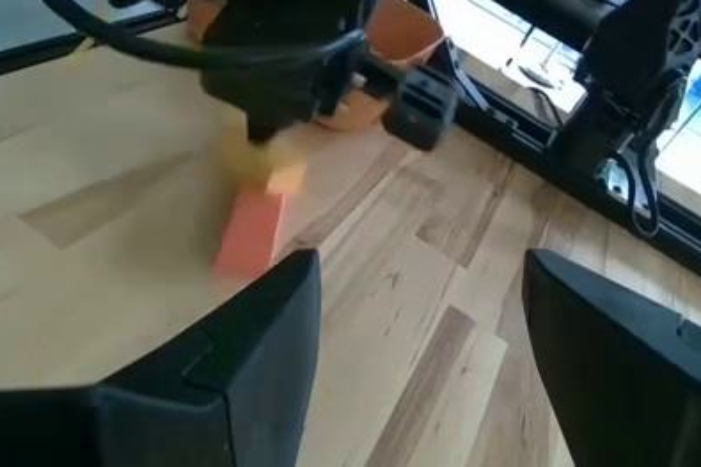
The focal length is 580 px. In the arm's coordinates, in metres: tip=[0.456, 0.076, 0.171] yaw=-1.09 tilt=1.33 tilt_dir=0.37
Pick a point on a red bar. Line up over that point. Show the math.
Red bar: at (252, 231)
Going straight down, the gripper lands: below the picture
Offset right in the picture ≈ -0.019 m
Offset up in the picture ≈ 0.168 m
Picture right, in the arm's axes = (cos(yaw), sin(yaw)) = (cos(-1.09), sin(-1.09)) = (0.462, -0.887)
Picture up, in the arm's axes = (-sin(yaw), cos(yaw)) = (0.887, 0.462)
Move = offset right · picture right + offset up · picture up = -0.019 · (0.462, -0.887) + 0.168 · (0.887, 0.462) = (0.140, 0.094) m
New position = tip + move = (0.456, 0.076) + (0.140, 0.094) = (0.596, 0.170) m
Length of the move = √(0.140² + 0.094²) = 0.169 m
Already lined up (within 0.02 m)? 0.169 ≥ 0.02, so no
